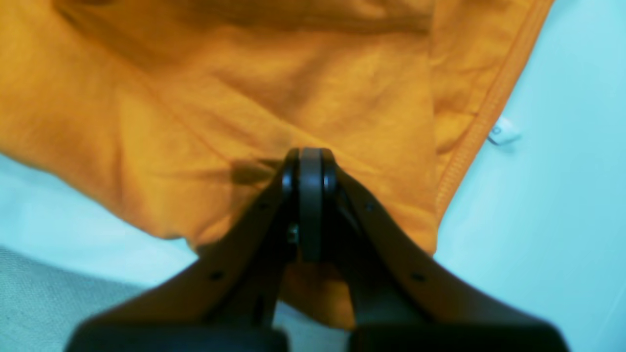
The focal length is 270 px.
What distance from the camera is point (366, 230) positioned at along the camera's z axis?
0.240ft

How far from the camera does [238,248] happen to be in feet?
0.219

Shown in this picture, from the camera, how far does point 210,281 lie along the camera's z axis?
0.056 metres

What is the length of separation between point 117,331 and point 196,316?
12mm

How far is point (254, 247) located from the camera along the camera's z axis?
0.219 ft

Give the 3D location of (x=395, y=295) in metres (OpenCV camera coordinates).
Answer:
(0.018, 0.026, 0.058)

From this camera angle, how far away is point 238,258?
0.206ft

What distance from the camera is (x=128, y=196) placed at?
0.409 ft

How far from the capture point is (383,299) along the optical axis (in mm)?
65

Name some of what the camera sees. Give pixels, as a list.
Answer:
- fabric [244,98]
- small white tag [504,132]

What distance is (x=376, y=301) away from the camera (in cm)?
6.9

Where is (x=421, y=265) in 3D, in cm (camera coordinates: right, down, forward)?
(2.5, 2.1, 6.1)
